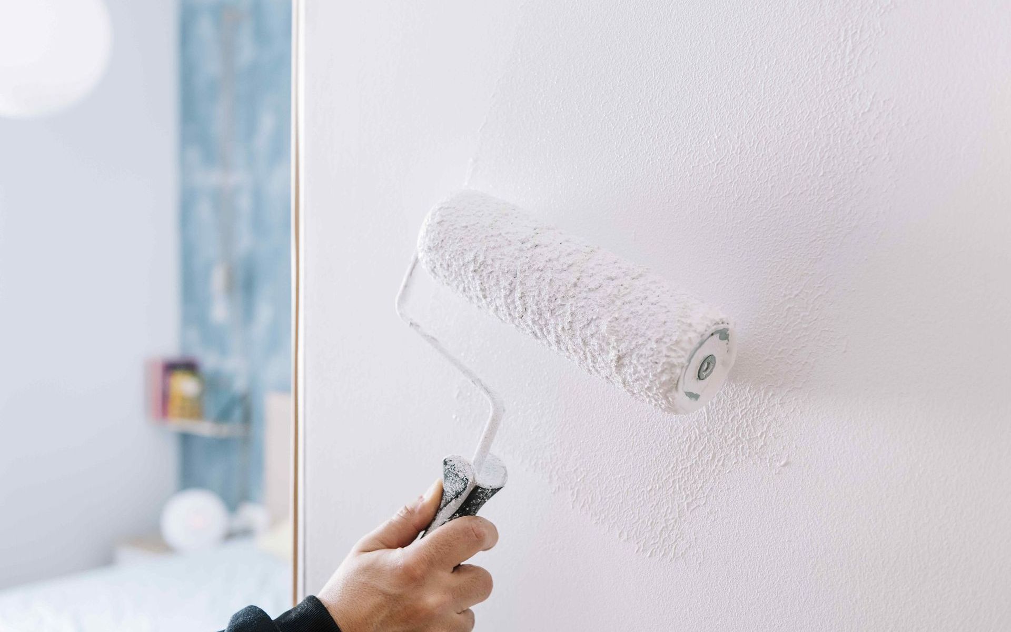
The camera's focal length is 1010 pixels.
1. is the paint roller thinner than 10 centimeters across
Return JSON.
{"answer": false}
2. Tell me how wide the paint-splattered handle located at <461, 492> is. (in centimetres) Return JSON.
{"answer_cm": 3.2}
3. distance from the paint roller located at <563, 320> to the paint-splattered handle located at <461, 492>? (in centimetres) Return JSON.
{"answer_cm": 14.9}
